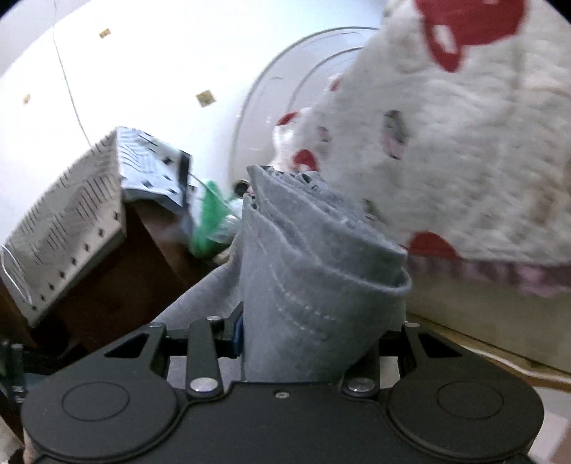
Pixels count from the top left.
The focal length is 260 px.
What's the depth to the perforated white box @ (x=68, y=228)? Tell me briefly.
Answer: Approximately 467 mm.
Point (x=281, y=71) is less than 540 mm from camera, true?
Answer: No.
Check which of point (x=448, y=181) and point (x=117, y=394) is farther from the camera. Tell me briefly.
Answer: My answer is point (x=448, y=181).
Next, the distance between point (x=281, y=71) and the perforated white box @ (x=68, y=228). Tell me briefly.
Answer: Roughly 1216 mm.
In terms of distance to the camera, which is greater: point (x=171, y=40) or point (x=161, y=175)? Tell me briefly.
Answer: Point (x=171, y=40) is deeper.
